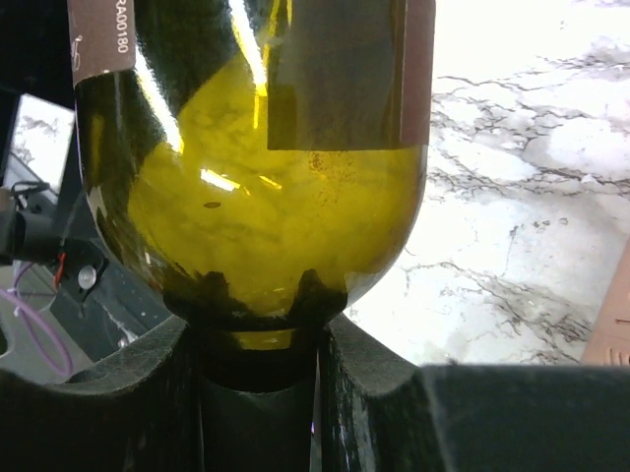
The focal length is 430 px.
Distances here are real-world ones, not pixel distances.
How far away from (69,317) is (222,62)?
22.12 inches

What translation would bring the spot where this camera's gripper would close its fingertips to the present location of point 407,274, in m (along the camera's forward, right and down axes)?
(0.239, 0.098, 0.015)

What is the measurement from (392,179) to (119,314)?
19.38 inches

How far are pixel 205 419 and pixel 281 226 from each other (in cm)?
6.1

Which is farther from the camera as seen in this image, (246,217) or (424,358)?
(424,358)

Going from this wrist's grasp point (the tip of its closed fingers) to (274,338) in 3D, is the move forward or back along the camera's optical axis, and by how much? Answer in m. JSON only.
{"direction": "back", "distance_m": 0.053}

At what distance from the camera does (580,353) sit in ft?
1.10

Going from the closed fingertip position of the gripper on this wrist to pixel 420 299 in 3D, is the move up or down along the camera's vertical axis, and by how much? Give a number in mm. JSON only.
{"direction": "down", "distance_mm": 36}

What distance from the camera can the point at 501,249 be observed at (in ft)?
1.19

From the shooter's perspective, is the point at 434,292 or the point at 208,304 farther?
the point at 434,292

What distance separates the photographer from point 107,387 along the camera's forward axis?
0.06m

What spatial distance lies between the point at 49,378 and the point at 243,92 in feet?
1.96

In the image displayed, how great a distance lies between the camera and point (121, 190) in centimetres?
7.3

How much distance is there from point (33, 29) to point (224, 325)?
13.0 cm

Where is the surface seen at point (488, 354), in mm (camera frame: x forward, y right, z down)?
(356, 140, 96)

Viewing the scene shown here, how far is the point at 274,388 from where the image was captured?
0.10m

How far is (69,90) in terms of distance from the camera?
6.18 inches

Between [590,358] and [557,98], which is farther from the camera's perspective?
[557,98]

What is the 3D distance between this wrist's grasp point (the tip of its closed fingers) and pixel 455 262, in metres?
0.26

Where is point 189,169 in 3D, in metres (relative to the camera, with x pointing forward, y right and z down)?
(0.074, -0.022, -0.012)

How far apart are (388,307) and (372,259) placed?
31.0 centimetres

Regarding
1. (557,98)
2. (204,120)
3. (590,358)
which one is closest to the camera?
(204,120)

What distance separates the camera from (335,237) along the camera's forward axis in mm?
82

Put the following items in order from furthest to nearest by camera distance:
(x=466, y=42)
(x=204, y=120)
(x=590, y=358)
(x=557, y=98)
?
(x=466, y=42) > (x=557, y=98) > (x=590, y=358) > (x=204, y=120)

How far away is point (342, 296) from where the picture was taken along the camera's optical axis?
0.09 metres

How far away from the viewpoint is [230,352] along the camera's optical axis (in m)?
0.10

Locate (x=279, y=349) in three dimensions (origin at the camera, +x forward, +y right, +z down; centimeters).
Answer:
(9.8, -0.8, 2.6)
